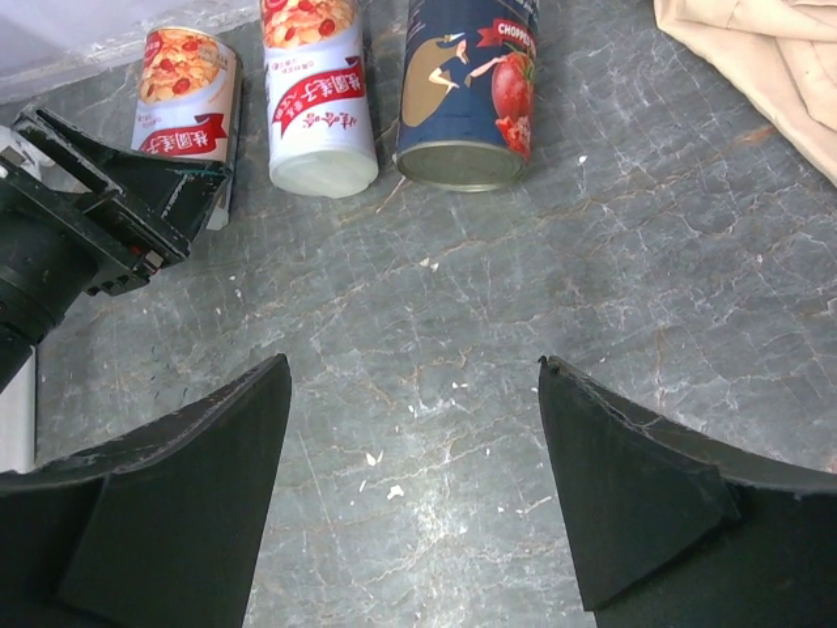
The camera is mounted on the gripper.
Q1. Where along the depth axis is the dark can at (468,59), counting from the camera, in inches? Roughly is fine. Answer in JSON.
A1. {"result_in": 10}

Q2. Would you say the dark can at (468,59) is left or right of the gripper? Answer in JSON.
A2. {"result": "right"}

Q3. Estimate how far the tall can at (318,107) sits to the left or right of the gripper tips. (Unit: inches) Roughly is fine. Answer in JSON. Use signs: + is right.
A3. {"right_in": -2}

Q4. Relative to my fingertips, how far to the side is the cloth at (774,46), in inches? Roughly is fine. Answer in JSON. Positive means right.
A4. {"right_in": 7}

